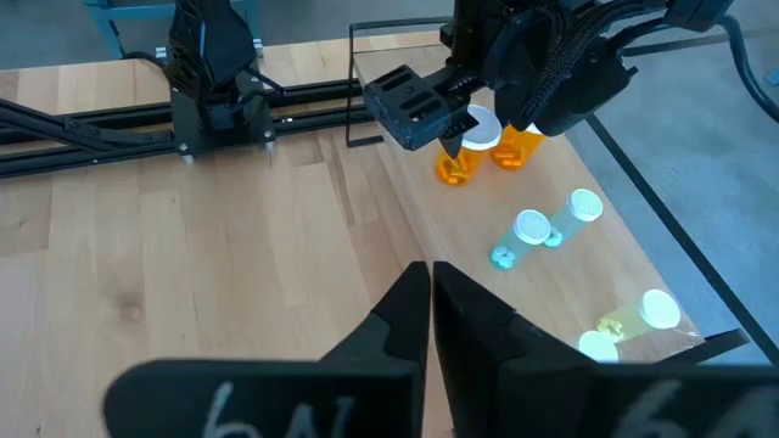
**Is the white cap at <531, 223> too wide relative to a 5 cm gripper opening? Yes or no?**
no

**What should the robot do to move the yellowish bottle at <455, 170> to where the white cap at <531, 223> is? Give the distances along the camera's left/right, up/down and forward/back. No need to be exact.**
5 cm to the right, 5 cm down, 7 cm back

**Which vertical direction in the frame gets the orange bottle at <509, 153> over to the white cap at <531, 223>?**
down

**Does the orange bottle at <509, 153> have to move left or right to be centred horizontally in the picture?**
left

